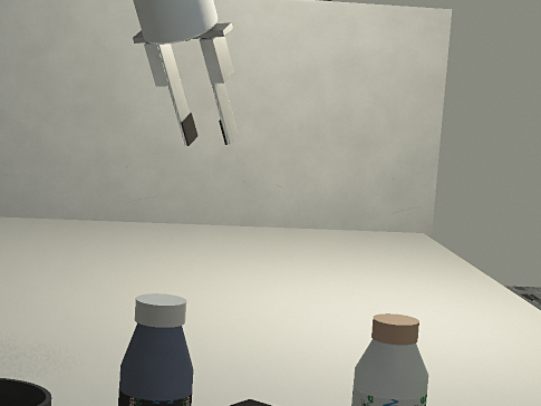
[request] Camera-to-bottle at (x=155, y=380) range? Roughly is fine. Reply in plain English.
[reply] The camera is 3 feet from the bottle at (x=155, y=380).
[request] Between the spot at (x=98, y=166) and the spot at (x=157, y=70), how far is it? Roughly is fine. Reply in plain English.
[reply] 2 feet
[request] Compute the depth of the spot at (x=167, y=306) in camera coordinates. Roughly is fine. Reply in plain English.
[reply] Approximately 3 feet.
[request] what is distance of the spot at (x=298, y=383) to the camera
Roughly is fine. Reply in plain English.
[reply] It's 4 feet away.
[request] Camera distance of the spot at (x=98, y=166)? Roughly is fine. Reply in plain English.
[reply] It's 6 feet away.
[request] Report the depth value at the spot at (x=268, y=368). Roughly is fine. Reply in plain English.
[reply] 4 feet.
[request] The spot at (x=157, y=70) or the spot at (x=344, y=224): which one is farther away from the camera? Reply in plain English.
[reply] That's the spot at (x=344, y=224).
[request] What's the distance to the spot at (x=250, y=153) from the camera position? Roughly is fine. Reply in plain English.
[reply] 6 feet from the camera.
